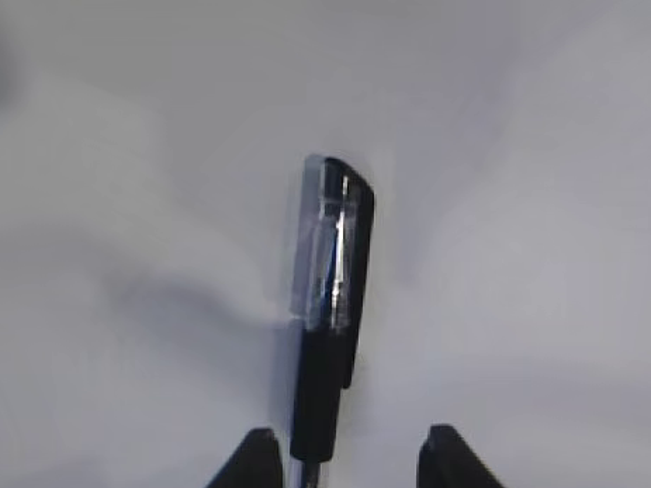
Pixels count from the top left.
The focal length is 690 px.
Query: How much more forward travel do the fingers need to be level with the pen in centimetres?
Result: roughly 4.6 cm
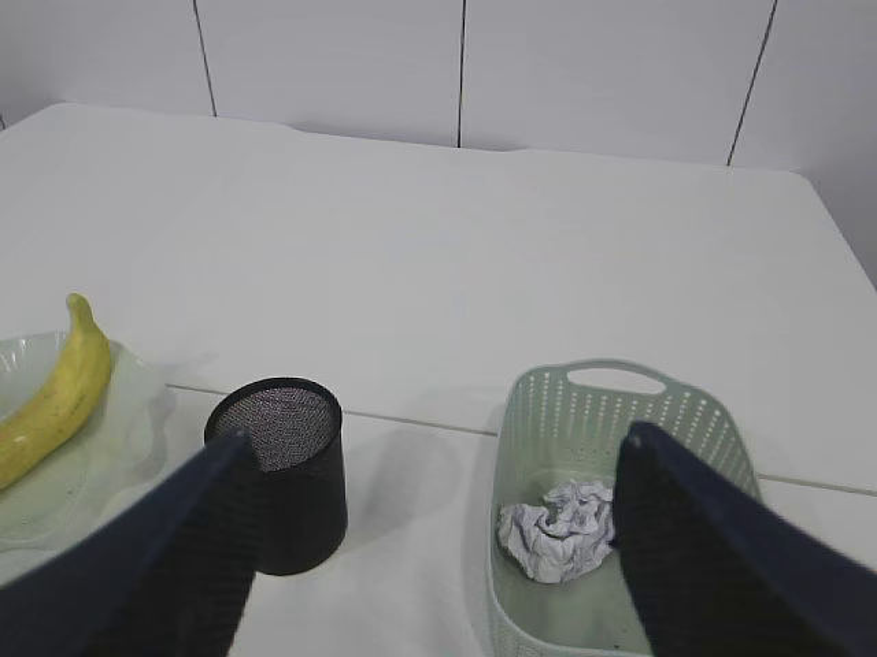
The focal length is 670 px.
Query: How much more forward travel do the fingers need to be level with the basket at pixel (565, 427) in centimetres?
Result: roughly 32.1 cm
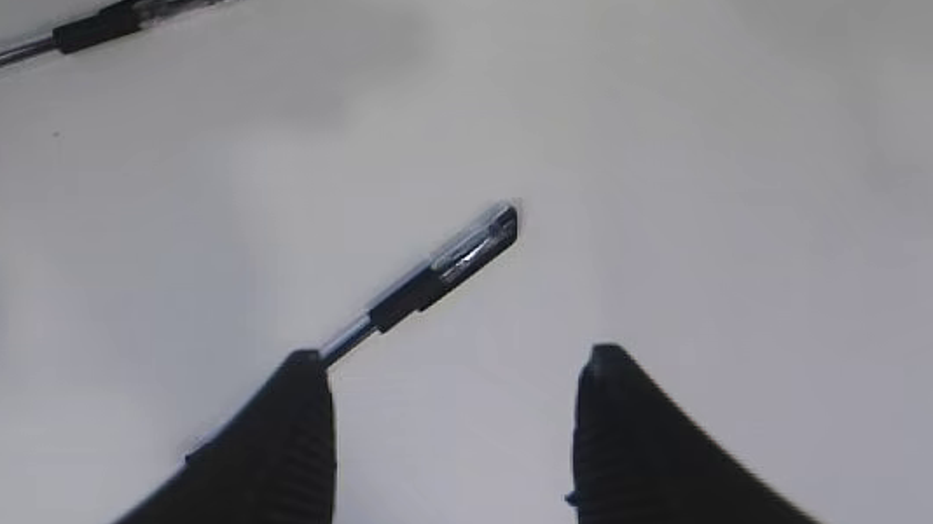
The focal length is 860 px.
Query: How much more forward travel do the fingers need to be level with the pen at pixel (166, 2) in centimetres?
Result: roughly 22.8 cm
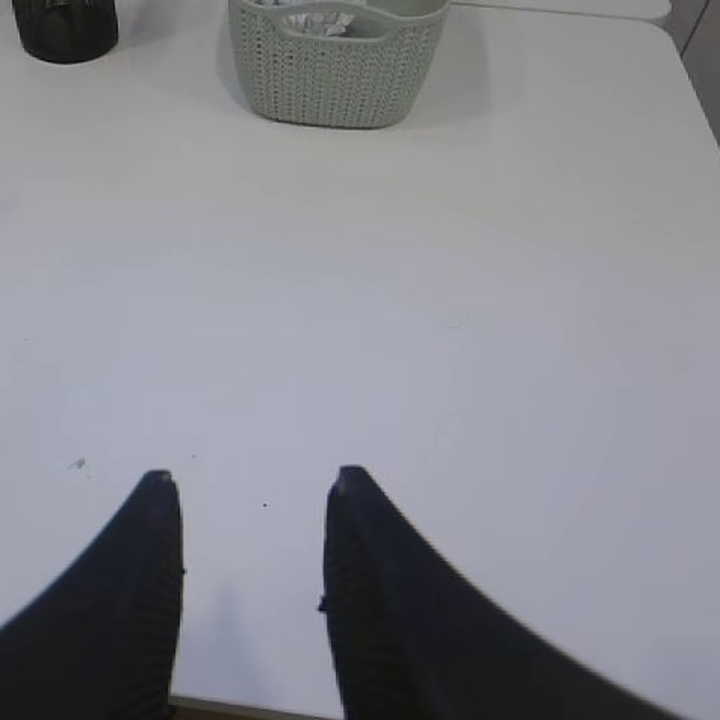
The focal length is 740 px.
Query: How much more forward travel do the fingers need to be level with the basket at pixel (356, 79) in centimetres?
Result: roughly 42.7 cm
